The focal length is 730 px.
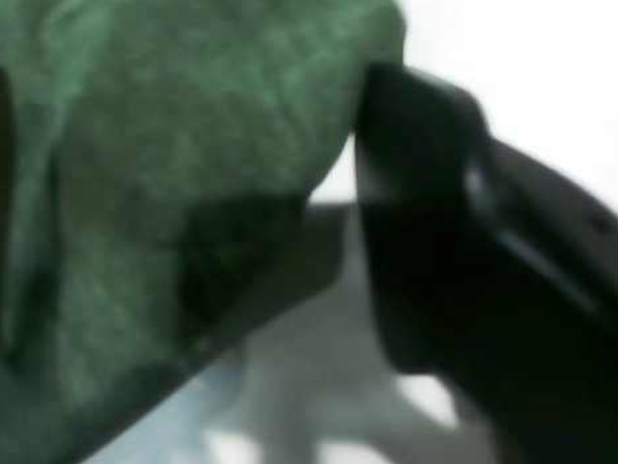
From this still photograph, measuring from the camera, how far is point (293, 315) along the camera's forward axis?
4.96 inches

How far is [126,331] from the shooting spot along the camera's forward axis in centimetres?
11.3

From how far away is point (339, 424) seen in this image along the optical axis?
131 millimetres

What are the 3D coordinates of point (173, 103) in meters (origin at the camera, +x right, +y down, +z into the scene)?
(-0.021, -0.020, 0.108)

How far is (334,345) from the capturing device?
129 millimetres

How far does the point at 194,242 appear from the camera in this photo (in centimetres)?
11.0

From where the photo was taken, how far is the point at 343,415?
130 millimetres

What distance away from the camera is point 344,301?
125 mm

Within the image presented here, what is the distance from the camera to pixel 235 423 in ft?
0.44

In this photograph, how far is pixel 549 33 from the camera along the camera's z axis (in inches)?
4.68
